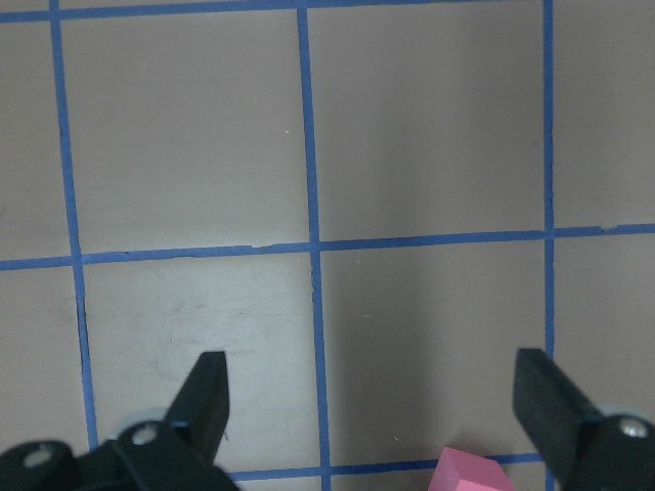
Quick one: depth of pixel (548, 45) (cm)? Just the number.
47.1

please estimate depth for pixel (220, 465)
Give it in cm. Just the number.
49.9

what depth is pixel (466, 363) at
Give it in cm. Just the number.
49.6

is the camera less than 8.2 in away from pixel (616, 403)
no

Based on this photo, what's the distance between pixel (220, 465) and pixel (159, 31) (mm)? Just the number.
441

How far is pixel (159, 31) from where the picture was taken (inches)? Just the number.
18.1

